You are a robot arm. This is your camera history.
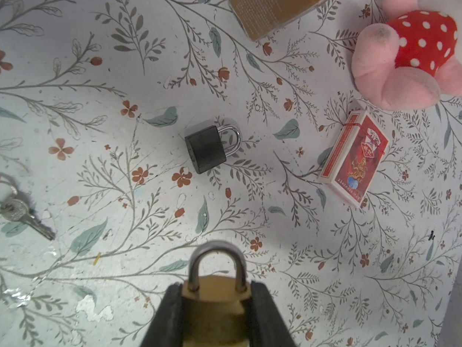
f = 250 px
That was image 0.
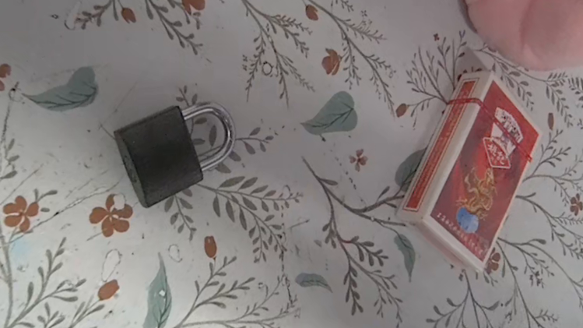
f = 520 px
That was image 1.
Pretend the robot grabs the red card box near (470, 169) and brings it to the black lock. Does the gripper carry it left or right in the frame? Left.
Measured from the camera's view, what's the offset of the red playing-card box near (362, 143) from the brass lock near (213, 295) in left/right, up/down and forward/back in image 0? Right: 16.6 centimetres; up: 5.5 centimetres; forward: 19.9 centimetres.
